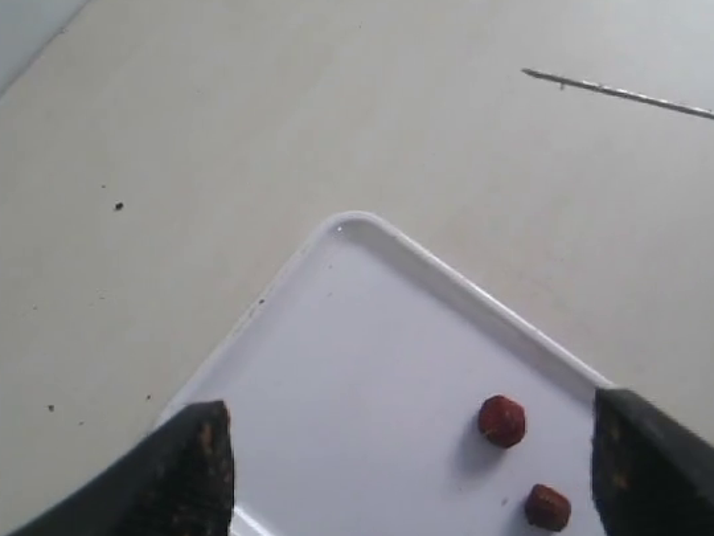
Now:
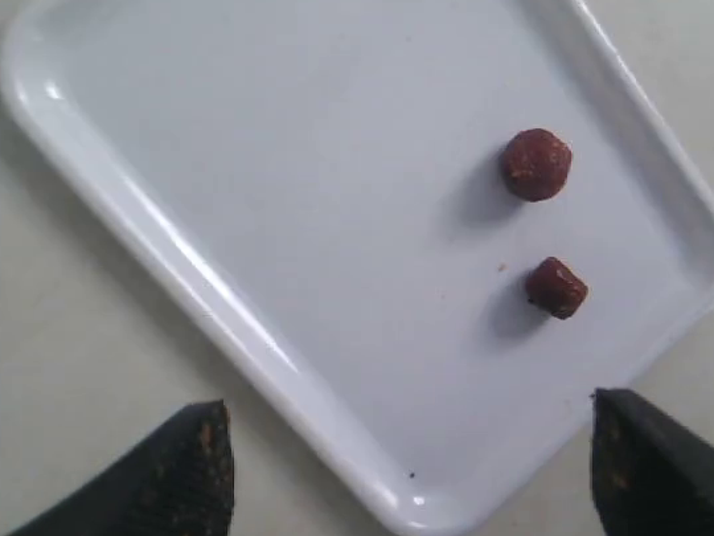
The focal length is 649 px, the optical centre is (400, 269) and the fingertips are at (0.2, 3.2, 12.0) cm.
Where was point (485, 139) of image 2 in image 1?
[464, 410]
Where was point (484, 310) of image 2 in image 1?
out of view
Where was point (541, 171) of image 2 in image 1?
[503, 426]
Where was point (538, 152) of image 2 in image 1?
[498, 413]
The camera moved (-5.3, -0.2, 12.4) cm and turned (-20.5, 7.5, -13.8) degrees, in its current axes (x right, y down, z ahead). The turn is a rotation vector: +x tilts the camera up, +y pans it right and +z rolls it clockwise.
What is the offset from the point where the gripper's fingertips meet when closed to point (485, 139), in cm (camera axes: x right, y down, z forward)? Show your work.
In image 1: (464, 410)
Lens distortion: small
With the camera's turn undone = (464, 410) rotated by (20.5, -7.5, 13.8) degrees = (371, 178)
Disparity in x = 371 - 485 = -114 px
Pixels from centre = 371 - 400 = -29 px
Depth = (focal length * move right - pixels from centre * move ahead) / disparity = (649 * (-5.3) - (-29) * 12.4) / (-114) = (-3439.7 - (-359.6)) / (-114) = -3080.1 / (-114) = 27.0 cm
Right of the camera = (x - centre x) * depth / focal length = (485 - 400) * 27.0 / 649 = 3.5 cm
Down from the camera = (y - centre y) * depth / focal length = (139 - 269) * 27.0 / 649 = -5.4 cm
Offset = (right, down, depth) - fingertips = (3.5, -5.4, 27.0) - (0.2, 3.2, 12.0) = (3.3, -8.6, 15.0) cm
Between the fingers? no
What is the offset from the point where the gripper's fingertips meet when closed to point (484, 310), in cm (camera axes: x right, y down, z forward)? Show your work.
In image 1: out of view, so can't triangulate
Depth: about 27.5 cm
Right of the camera = (x - centre x) * depth / focal length = (484 - 400) * 27.5 / 649 = 3.6 cm
Down from the camera = (y - centre y) * depth / focal length = (310 - 269) * 27.5 / 649 = 1.7 cm
Offset = (right, down, depth) - fingertips = (3.6, 1.7, 27.5) - (0.2, 3.2, 12.0) = (3.4, -1.5, 15.5) cm
Between the fingers? no
